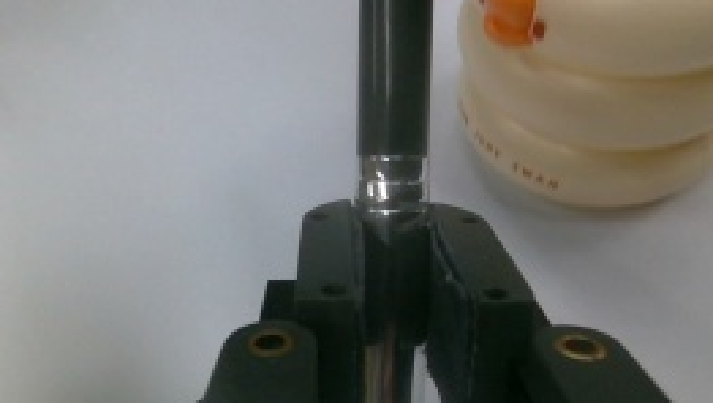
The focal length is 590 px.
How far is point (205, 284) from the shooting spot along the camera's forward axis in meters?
0.226

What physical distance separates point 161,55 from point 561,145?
0.212 m

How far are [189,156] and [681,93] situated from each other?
0.634ft

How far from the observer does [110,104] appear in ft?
0.961

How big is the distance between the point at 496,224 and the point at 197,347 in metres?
0.120

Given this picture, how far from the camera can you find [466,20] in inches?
8.07

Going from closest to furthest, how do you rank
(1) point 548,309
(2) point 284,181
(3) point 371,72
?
(3) point 371,72 < (1) point 548,309 < (2) point 284,181

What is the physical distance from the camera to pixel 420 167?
0.086m

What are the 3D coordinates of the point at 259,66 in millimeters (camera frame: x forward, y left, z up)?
(295, 49, 67)

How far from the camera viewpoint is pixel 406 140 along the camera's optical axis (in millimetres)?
84

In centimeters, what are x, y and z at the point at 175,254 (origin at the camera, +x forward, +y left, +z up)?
(23.6, 7.3, -2.2)

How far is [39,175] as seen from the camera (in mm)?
271

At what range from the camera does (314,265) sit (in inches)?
3.02

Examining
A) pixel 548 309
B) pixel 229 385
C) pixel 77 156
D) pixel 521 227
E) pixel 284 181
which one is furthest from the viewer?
pixel 77 156

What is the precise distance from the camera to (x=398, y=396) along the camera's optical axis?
9.0 cm

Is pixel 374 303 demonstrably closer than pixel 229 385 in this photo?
No

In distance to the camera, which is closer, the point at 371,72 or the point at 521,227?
the point at 371,72

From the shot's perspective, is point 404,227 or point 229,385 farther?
point 404,227

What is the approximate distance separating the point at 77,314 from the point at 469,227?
0.191m

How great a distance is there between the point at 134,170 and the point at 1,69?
127 millimetres

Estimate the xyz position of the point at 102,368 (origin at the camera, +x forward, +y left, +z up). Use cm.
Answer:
(21.1, 9.3, -6.1)

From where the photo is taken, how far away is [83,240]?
24.5 centimetres

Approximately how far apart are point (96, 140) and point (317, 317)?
0.805ft
